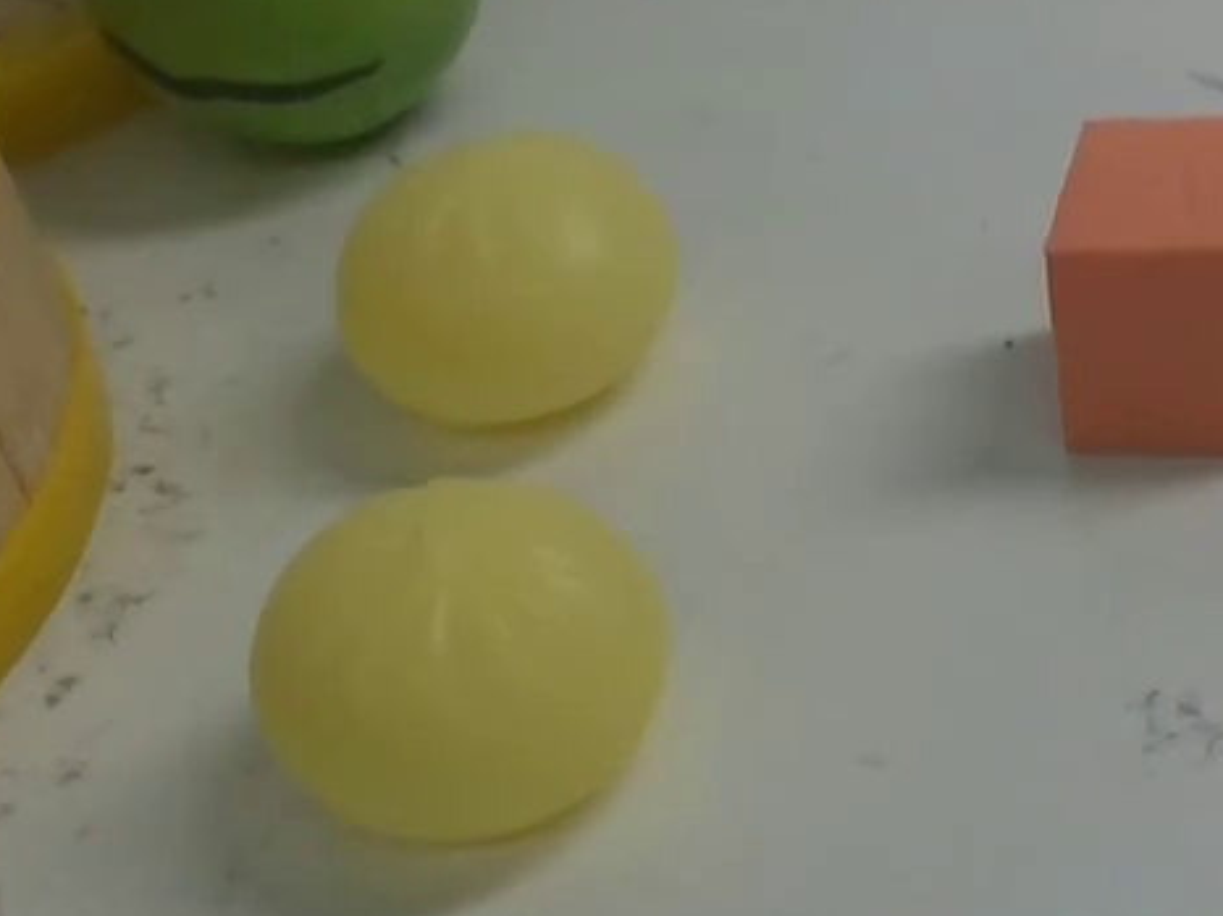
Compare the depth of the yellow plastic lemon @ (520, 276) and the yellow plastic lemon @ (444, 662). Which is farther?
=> yellow plastic lemon @ (520, 276)
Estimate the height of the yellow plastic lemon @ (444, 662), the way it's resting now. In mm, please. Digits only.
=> 37
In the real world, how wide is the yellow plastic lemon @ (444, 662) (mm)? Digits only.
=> 53
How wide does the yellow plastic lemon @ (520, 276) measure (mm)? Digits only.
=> 53
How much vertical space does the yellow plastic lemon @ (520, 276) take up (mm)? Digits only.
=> 38
